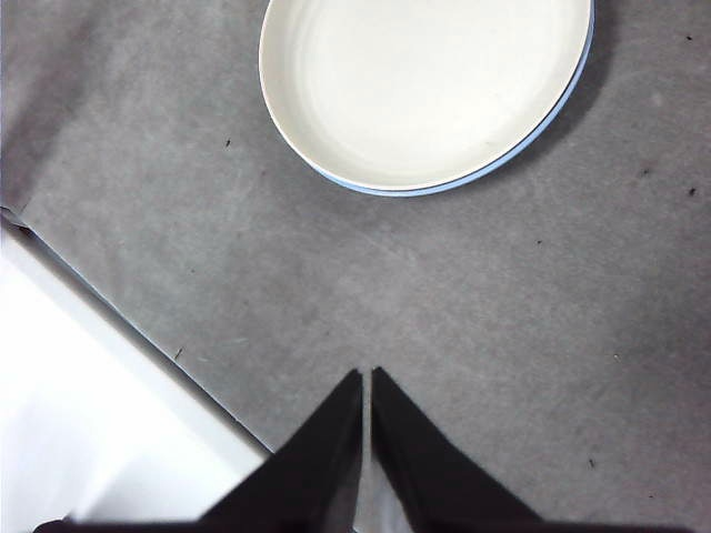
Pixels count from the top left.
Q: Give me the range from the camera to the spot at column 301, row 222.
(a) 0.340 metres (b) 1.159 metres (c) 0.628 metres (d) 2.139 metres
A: (a)
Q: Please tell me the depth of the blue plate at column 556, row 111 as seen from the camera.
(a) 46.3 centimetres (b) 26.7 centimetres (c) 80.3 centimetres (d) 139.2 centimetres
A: (b)
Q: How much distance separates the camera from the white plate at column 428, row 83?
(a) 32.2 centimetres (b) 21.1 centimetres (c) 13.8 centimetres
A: (a)
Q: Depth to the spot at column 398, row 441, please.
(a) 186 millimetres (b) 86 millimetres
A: (b)
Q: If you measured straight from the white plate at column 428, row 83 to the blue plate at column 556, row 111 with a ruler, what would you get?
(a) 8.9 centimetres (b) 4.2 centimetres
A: (a)
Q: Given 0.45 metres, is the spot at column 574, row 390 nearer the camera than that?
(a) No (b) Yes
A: (b)
